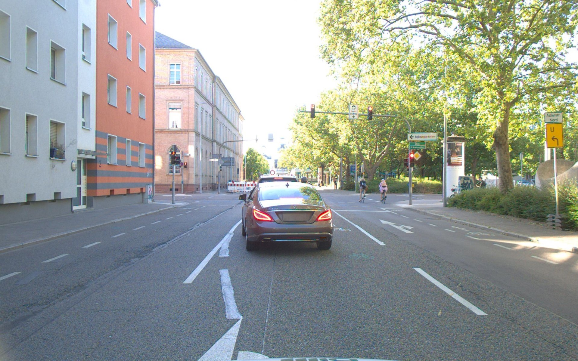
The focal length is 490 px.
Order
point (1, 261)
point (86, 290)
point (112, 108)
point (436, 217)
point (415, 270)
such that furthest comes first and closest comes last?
point (112, 108) > point (436, 217) > point (1, 261) > point (415, 270) > point (86, 290)

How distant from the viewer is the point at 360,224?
1667cm

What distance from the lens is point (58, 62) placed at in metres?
18.7

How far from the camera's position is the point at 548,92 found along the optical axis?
67.3ft

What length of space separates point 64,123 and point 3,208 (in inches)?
184

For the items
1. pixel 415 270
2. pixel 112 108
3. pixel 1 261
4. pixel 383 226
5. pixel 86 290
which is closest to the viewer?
pixel 86 290

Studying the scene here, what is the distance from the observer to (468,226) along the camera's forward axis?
17230 millimetres

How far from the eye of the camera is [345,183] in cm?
7174

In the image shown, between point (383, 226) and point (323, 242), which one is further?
point (383, 226)

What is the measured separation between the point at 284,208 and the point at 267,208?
1.08 feet

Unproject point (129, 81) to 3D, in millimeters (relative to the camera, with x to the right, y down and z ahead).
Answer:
(-8896, -4990, 26417)

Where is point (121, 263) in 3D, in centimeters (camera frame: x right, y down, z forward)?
(-323, 154, 909)

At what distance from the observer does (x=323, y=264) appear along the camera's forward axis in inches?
347

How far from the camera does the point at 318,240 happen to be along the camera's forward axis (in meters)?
10.2

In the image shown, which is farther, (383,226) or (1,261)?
(383,226)

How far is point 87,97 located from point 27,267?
14175 mm

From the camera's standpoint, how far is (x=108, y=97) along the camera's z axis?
916 inches

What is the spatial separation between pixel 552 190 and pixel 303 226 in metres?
10.5

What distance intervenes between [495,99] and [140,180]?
767 inches

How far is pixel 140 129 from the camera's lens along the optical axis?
92.7 ft

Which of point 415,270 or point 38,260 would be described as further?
point 38,260

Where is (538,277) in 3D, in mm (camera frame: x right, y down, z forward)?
(4041, 1568, 8028)

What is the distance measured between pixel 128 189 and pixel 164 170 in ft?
71.8
